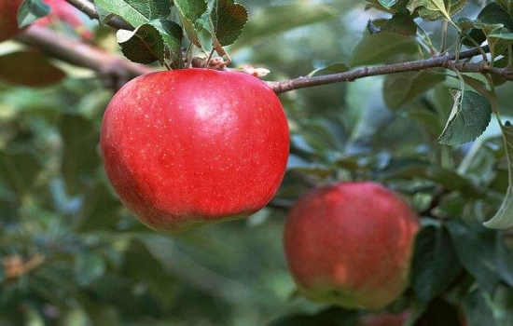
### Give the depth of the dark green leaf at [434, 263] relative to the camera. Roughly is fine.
about 640 mm

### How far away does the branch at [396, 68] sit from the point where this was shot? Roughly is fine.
about 483 mm

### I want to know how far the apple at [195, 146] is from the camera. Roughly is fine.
about 473 mm

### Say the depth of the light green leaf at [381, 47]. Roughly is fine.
about 588 mm

